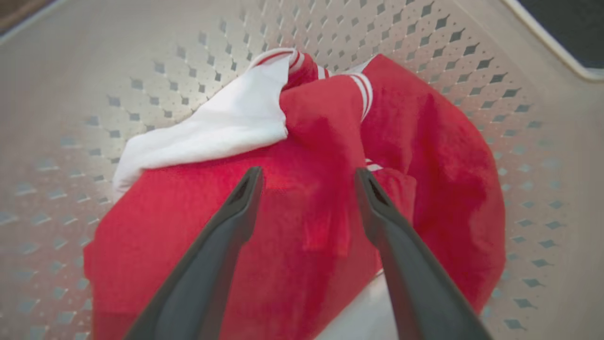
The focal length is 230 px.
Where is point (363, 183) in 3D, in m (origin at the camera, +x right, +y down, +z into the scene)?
(0.025, 0.009, 0.095)

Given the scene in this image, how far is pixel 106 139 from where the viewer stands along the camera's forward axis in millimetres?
100

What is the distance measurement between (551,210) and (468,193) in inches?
1.99

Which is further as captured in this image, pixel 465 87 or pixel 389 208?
pixel 465 87

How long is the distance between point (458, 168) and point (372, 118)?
0.212 ft

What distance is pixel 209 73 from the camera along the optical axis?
4.87 inches

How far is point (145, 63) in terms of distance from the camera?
0.092m

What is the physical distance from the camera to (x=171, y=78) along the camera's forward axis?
0.351 ft

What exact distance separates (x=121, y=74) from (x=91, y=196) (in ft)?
0.213

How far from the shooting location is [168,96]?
113 mm

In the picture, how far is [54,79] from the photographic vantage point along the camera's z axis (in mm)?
70

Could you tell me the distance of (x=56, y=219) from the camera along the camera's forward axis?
0.095m

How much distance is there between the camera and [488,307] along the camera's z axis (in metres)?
0.134

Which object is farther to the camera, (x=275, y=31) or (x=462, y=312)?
(x=275, y=31)

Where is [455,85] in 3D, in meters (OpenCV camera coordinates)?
(0.108, -0.054, 0.161)

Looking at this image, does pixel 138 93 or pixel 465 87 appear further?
pixel 465 87

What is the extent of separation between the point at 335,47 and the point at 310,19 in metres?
0.036
